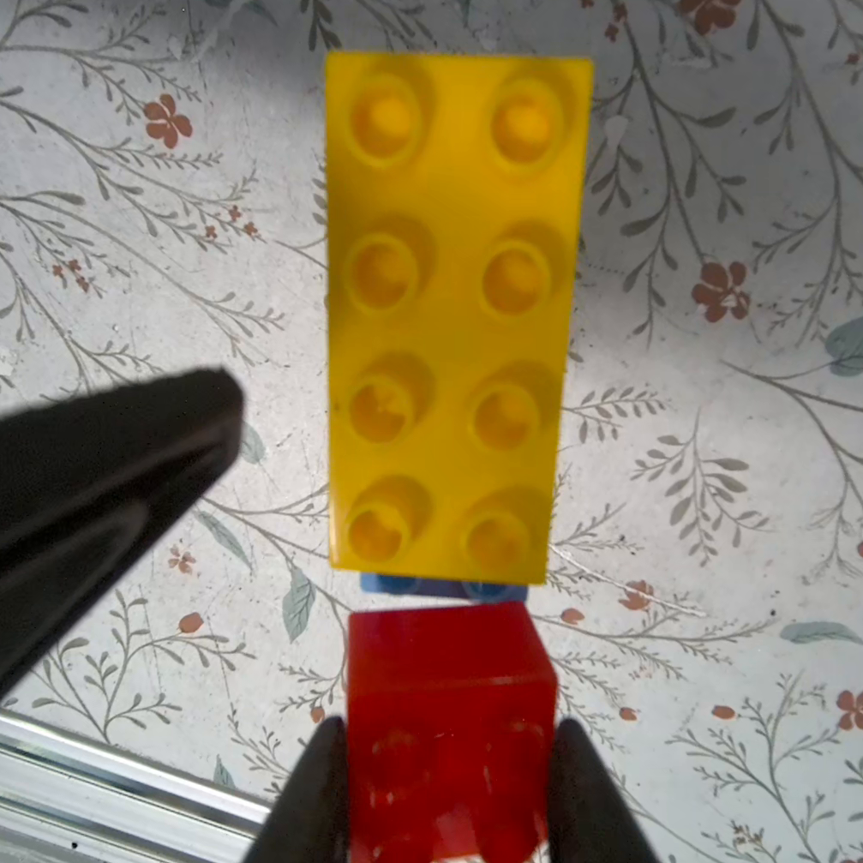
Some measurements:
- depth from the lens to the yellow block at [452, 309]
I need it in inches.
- 2.9 in
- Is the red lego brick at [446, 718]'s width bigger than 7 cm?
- no
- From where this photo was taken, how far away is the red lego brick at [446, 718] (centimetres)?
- 8.4 cm
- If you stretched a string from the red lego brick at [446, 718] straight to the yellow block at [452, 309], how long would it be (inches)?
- 2.2 in
